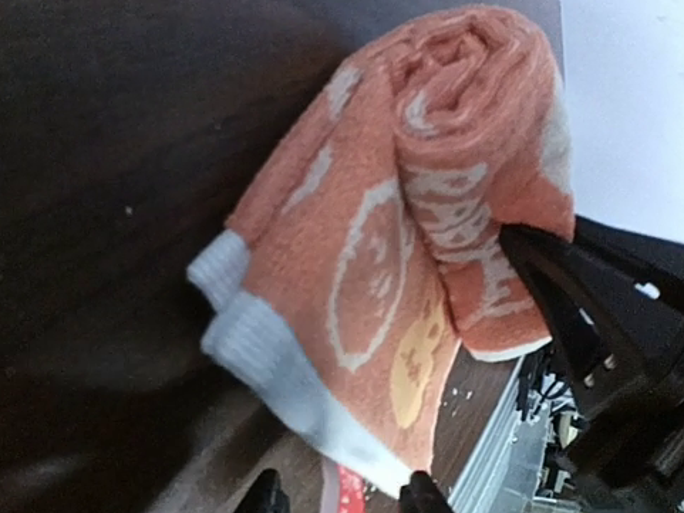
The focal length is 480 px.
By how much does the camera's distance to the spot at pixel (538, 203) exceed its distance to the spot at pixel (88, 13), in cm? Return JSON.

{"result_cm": 7.6}

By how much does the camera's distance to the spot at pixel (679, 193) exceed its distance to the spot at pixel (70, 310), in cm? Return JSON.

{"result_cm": 45.6}

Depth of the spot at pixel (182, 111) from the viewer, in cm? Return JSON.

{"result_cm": 8.8}

